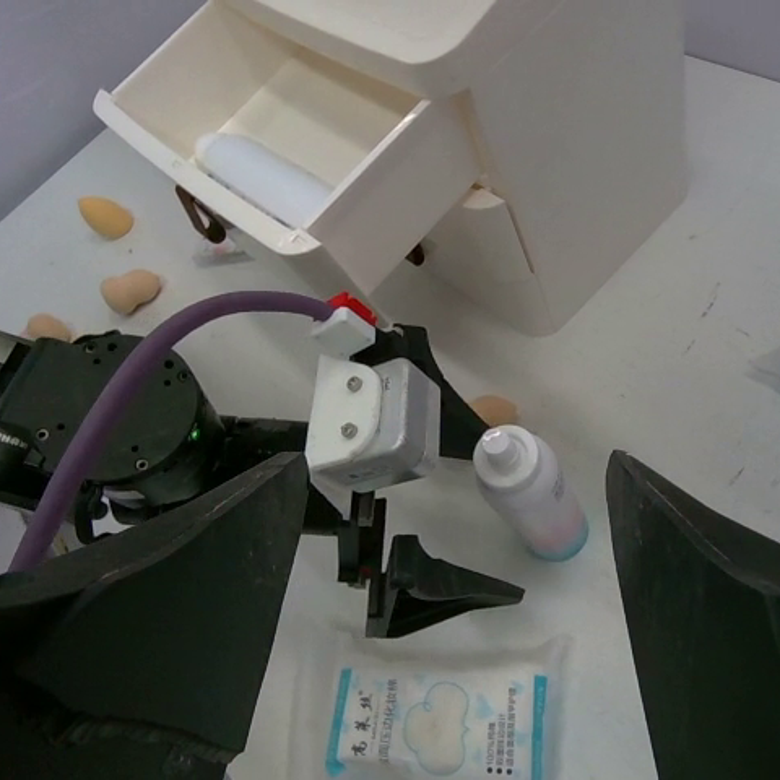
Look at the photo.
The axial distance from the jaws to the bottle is 8.5 cm.
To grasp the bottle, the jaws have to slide right.
